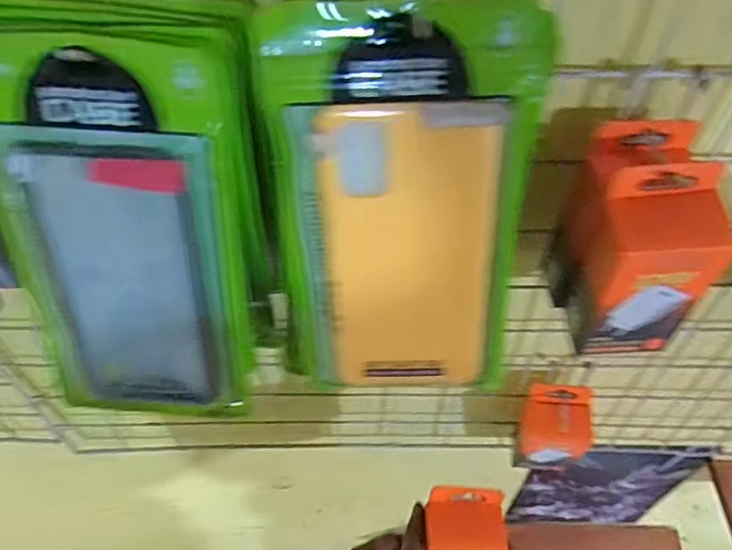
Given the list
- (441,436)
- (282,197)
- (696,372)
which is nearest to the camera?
(282,197)

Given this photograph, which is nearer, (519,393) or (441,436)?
(519,393)

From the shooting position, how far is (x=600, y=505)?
841 mm

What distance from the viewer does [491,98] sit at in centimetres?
25.3

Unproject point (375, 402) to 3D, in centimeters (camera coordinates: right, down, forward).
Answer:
(0.9, 12.9, 61.6)

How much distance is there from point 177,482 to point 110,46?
2.983 ft

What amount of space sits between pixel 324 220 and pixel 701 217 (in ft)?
0.603

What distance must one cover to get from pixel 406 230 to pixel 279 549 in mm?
1041

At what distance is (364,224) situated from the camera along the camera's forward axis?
28.9 cm

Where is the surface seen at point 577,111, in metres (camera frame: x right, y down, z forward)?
(0.113, -0.087, 0.331)

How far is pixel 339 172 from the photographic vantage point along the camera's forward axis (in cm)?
27.5

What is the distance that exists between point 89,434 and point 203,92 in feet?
1.637

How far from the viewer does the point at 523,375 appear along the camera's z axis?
1.813 feet

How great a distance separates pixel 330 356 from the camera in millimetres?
339

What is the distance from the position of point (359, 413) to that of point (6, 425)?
357mm

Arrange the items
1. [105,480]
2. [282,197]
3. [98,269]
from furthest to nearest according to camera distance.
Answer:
[105,480] > [98,269] > [282,197]

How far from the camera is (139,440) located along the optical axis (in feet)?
2.114

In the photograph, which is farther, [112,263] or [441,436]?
[441,436]

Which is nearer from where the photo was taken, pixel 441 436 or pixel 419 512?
pixel 419 512

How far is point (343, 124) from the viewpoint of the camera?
26.3cm

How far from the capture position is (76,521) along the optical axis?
1.133 metres

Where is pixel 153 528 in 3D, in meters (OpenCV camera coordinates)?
(-0.387, 0.460, 1.104)

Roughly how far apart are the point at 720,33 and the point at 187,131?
0.258 metres
